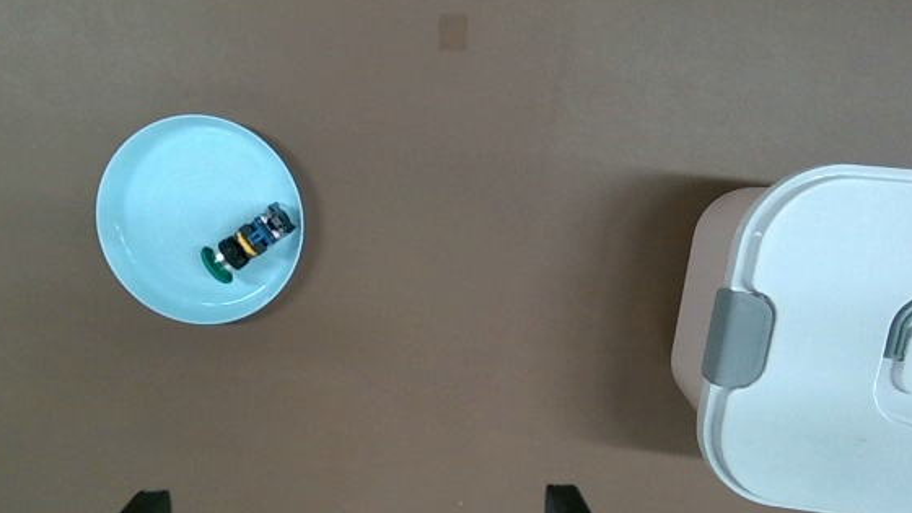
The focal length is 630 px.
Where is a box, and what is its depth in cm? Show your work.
Location: (821, 349)
Edge pixels: (808, 171), (808, 510)
Apparent span = 510 - 171 = 339 px
True span: about 23.0 cm
Depth = focal length * true span / apparent span = 630 * 23.0 / 339 = 42.7 cm
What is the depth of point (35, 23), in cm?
54.7
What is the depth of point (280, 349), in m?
0.588
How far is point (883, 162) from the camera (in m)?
0.533
